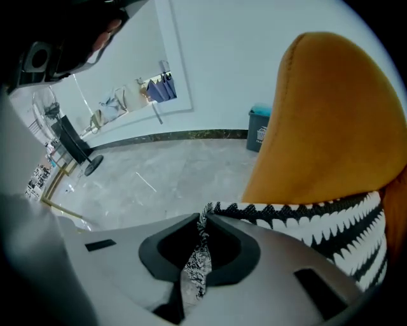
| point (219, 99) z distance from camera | 31.7 inches |
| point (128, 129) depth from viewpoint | 45.0 inches |
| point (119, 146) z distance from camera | 53.0 inches |
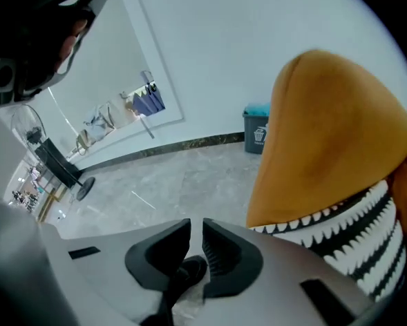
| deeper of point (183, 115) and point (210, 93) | Point (183, 115) |
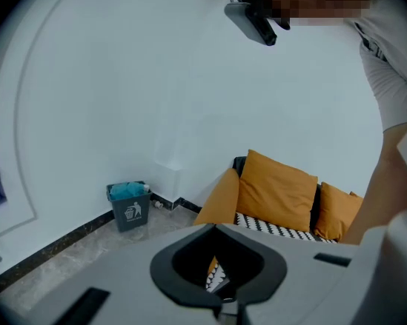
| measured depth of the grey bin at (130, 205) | 28.7 inches |
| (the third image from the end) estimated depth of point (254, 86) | 26.1 inches |
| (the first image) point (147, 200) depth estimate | 24.4 inches |
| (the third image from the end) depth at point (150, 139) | 48.0 inches |
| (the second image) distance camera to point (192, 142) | 44.5 inches |
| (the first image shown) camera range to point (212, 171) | 29.8 inches |
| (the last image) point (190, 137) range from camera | 35.2 inches |
